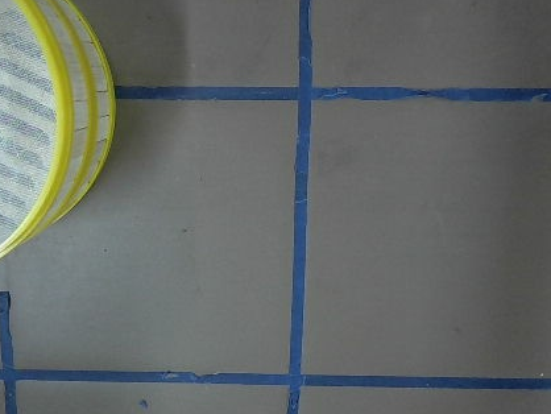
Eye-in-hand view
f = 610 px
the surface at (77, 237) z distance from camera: 49.1 cm.
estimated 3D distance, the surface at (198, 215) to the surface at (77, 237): 10.1 cm.
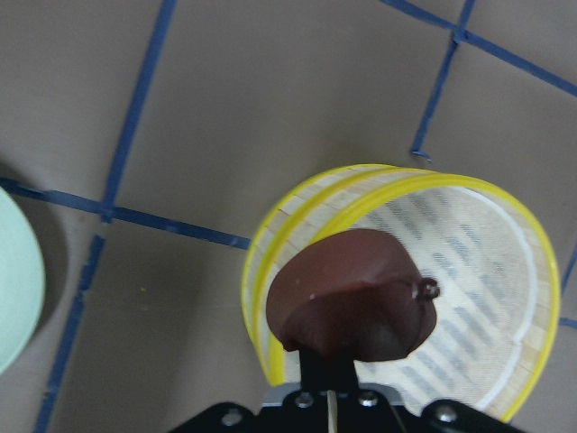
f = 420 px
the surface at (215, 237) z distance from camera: 36.1 cm.
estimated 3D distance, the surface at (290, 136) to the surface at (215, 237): 10.9 cm.
